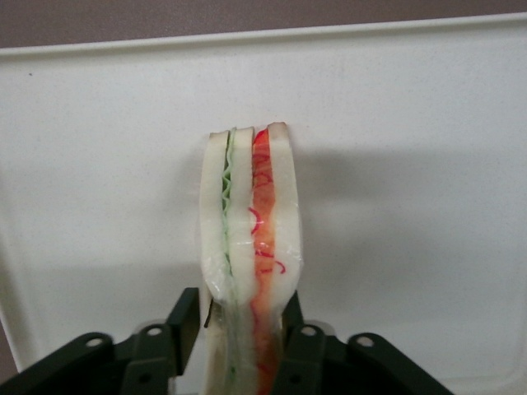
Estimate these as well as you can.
> What's the offset between my fingertips and the sandwich at (x=250, y=238), per axis of my own frame?
right 6 millimeters; up 41 millimeters; back 20 millimeters
